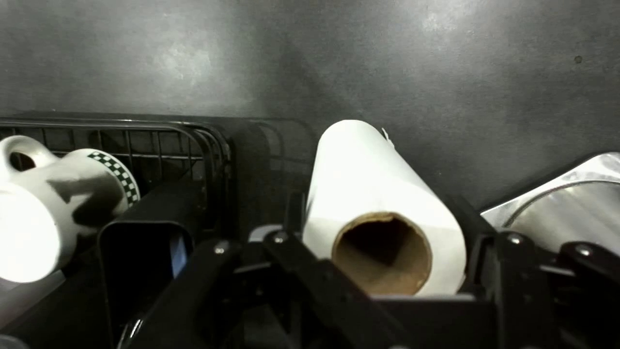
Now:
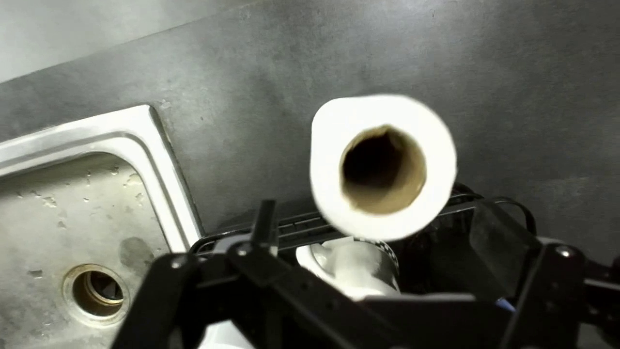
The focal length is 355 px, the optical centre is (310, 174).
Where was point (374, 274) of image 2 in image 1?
[53, 182]
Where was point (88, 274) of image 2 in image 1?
out of view
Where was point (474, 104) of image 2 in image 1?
[273, 58]
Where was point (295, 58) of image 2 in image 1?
out of view
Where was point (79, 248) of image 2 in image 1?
out of view
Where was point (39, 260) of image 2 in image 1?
out of view
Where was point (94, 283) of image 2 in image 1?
out of view
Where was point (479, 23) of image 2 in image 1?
out of view
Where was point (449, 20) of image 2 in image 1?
out of view
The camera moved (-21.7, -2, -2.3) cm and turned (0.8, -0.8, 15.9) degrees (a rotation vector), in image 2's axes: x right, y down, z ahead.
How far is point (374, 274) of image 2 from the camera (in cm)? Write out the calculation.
In image 1: (53, 182)
Lens distortion: small
Corrected for the turn = (53, 182) rotated by (-0.8, 0.8, -15.9) degrees = (73, 256)
Disparity in x = 73 - 374 = -301 px
Pixels from centre = 73 - 310 = -237 px
Depth = (focal length * move right - pixels from centre * move ahead) / disparity = (355 * (-21.7) - (-237) * (-2.3)) / (-301) = (-7703.5 - 545.1) / (-301) = -8248.6 / (-301) = 27.4 cm
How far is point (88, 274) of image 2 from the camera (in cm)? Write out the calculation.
In image 1: out of view, so can't triangulate
Depth ~ 60.2 cm
